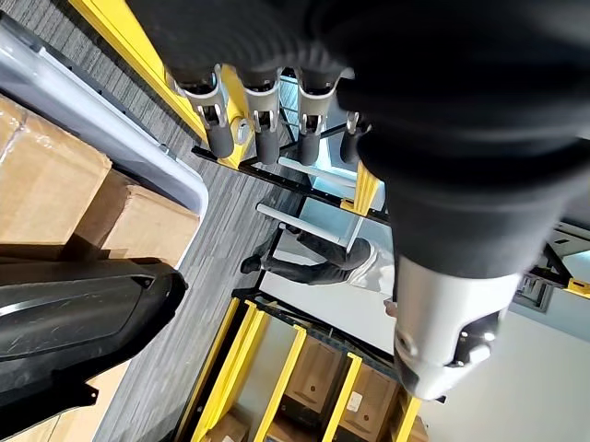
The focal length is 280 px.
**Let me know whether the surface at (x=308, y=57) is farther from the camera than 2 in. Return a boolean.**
true

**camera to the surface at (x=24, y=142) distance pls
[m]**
Looks like 0.172 m.

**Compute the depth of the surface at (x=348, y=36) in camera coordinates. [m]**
That's 0.063 m.

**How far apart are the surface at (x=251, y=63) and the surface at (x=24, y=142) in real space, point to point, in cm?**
Looks like 18.0 cm.

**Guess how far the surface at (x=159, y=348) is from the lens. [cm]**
About 125.6 cm.

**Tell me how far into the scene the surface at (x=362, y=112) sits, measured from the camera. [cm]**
That's 6.4 cm.

